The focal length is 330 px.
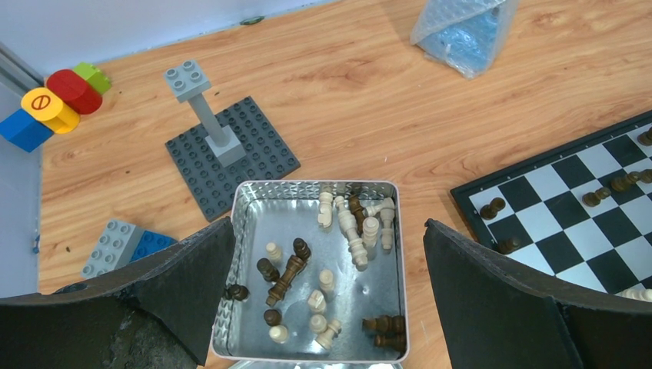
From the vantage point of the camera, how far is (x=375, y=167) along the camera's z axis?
1.344 ft

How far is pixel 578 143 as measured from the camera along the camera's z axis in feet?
1.275

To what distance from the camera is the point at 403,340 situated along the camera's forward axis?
30.4cm

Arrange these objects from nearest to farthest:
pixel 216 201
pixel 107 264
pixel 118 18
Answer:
pixel 107 264, pixel 216 201, pixel 118 18

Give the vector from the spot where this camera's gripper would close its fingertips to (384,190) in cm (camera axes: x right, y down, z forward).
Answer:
(5.8, -1.5, 20.7)

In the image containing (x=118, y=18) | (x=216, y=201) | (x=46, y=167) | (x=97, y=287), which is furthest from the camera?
(x=118, y=18)

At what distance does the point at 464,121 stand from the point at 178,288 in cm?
41.6

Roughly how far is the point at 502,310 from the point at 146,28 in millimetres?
588

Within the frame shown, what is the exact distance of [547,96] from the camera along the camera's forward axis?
0.442m

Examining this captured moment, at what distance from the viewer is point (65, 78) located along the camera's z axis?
1.441ft

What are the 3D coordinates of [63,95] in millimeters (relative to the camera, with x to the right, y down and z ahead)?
(-352, -121, 431)

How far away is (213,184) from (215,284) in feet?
0.965

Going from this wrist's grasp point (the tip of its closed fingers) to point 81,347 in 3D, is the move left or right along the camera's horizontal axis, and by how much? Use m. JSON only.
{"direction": "left", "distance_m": 0.043}

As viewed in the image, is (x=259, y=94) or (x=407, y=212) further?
(x=259, y=94)

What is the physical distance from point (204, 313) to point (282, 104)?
373 millimetres

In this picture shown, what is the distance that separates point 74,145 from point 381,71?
1.407ft

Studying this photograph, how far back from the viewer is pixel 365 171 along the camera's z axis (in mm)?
408

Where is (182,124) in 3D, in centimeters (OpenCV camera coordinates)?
(-20.1, -8.4, 44.6)

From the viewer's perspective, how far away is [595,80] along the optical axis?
1.474 ft

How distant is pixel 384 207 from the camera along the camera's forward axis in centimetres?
36.6

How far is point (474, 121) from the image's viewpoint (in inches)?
16.95

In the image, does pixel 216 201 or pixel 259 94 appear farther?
pixel 259 94

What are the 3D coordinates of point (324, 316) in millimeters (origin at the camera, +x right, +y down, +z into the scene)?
(-7, 131, 337)

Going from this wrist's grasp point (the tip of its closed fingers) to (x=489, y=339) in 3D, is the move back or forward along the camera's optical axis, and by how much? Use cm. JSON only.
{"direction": "back", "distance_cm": 6.0}

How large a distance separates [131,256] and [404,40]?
457 millimetres

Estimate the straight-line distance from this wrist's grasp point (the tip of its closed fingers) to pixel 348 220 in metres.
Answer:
0.212
